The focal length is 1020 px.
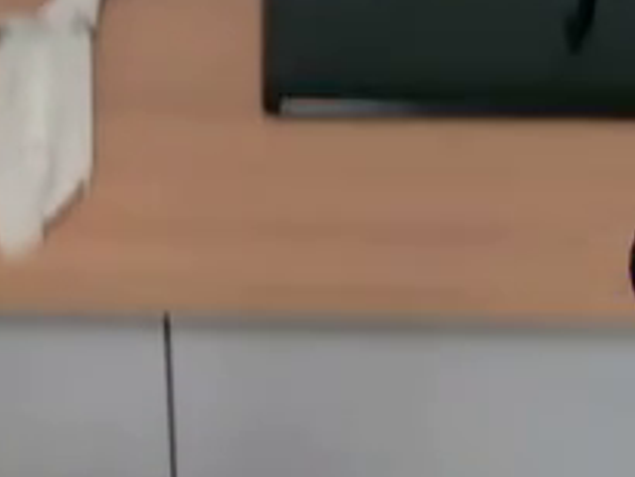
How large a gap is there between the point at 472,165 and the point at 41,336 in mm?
163

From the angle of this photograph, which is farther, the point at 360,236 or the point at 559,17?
the point at 559,17

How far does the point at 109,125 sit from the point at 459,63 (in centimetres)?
14.4

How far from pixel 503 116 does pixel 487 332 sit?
0.331 feet

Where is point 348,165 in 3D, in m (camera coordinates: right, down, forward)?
(0.010, -0.025, 0.368)

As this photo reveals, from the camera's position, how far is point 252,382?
0.36 metres

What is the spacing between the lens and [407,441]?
0.38 m

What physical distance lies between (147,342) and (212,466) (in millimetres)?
79

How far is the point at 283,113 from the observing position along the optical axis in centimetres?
39.0

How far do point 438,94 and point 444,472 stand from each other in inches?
5.76

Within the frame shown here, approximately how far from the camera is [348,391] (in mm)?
360

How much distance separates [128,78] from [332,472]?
0.577 feet

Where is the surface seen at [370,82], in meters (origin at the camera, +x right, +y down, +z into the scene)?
(0.019, -0.061, 0.405)

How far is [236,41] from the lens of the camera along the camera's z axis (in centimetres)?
43.3

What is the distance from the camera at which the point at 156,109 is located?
388 mm

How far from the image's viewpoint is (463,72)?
1.364 ft

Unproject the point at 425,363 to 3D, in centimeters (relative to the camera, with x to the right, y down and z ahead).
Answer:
(3.5, 4.3, 34.7)

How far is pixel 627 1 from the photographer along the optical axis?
0.47m

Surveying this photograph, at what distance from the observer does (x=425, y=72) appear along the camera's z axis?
41.4cm
